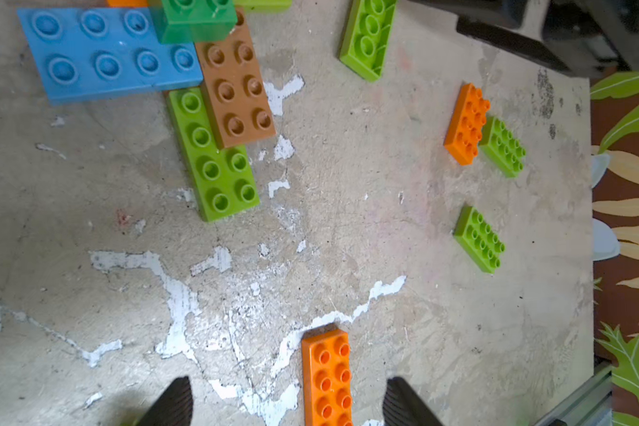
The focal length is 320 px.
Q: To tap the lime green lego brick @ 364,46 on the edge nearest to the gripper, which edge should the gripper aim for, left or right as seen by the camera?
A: left
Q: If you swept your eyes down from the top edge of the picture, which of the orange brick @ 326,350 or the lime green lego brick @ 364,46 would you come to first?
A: the lime green lego brick
